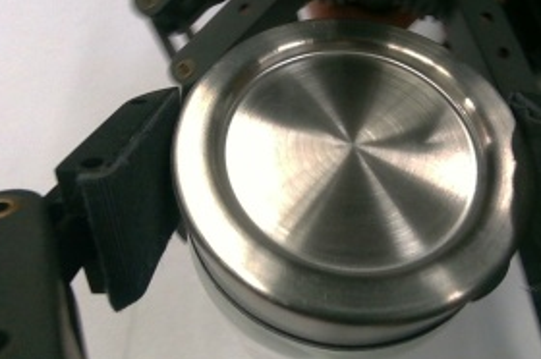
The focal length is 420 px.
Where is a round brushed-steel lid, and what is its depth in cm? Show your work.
Location: (346, 161)
Edge pixels: (176, 184), (511, 184)
Size in the image = 511 - 176 = 335 px
True size ≈ 6.4 cm
Depth = focal length × true size / size in the image = 420 × 6.4 / 335 = 8.0 cm
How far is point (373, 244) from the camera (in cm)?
7.5
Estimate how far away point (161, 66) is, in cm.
29.5
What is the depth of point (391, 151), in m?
0.085
